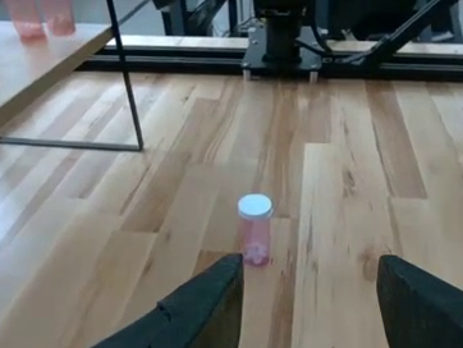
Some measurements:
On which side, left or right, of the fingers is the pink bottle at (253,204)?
Left
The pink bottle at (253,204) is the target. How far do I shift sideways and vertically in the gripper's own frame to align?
3.2 cm to the left, then 5.8 cm down
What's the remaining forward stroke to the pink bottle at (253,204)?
~21.2 cm
